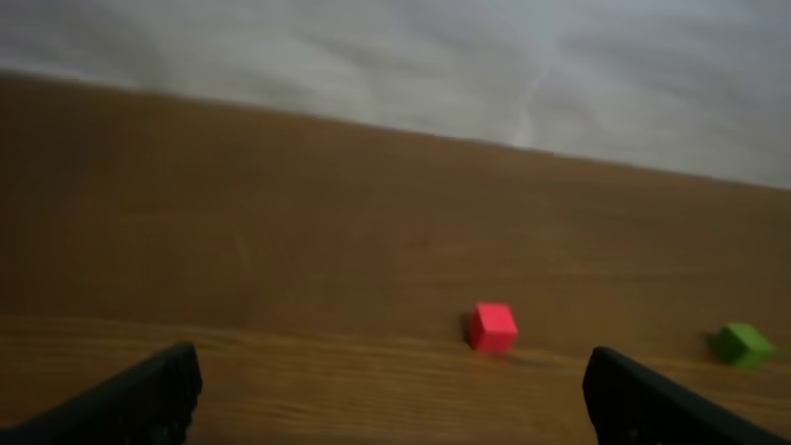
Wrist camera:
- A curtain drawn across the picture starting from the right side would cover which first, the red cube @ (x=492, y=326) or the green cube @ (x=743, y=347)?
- the green cube
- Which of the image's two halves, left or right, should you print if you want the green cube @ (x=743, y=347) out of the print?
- left
